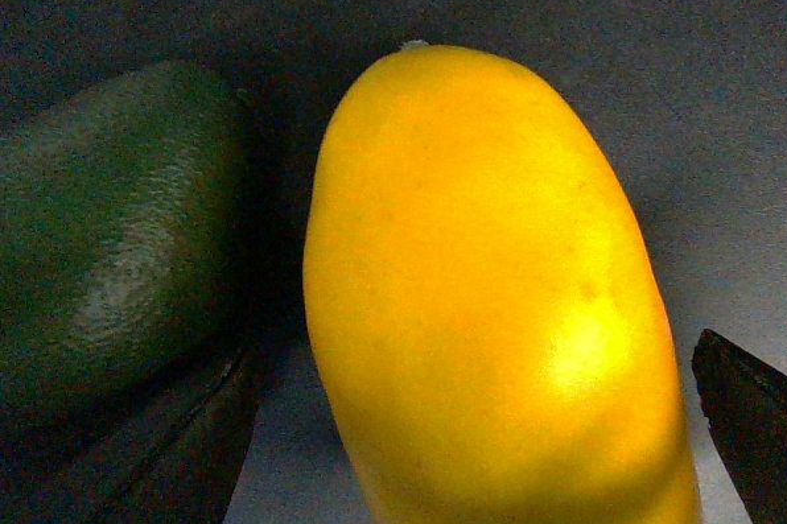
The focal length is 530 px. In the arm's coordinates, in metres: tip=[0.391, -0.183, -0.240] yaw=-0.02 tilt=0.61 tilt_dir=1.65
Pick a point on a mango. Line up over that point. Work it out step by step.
Mango: at (489, 298)
Where the gripper would land: (464, 343)
Offset right in the image ~ 0.003 m
Offset up in the image ~ 0.011 m
Image right, in the arm's axes = (cos(yaw), sin(yaw)) = (cos(-0.02), sin(-0.02)) = (1.000, -0.020)
Image up, in the arm's axes = (-sin(yaw), cos(yaw)) = (0.020, 1.000)
Move = offset right * image right + offset up * image up = 0.003 * (1.000, -0.020) + 0.011 * (0.020, 1.000) = (0.003, 0.011) m
New position = tip + move = (0.391, -0.183) + (0.003, 0.011) = (0.394, -0.172) m
Length of the move = sqrt(0.003**2 + 0.011**2) = 0.011 m
Already lined up (within 0.02 m)? 0.011 < 0.02, so yes
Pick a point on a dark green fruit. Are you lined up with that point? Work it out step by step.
Dark green fruit: at (112, 232)
Where the gripper would land: (464, 343)
Offset right in the image ~ -0.058 m
Offset up in the image ~ 0.020 m
Image right, in the arm's axes = (cos(yaw), sin(yaw)) = (cos(-0.02), sin(-0.02)) = (1.000, -0.020)
Image up, in the arm's axes = (-sin(yaw), cos(yaw)) = (0.020, 1.000)
Move = offset right * image right + offset up * image up = -0.058 * (1.000, -0.020) + 0.020 * (0.020, 1.000) = (-0.058, 0.021) m
New position = tip + move = (0.391, -0.183) + (-0.058, 0.021) = (0.333, -0.162) m
Length of the move = sqrt((-0.058)**2 + 0.021**2) = 0.062 m
Lined up (within 0.02 m)? 0.062 >= 0.02, so no
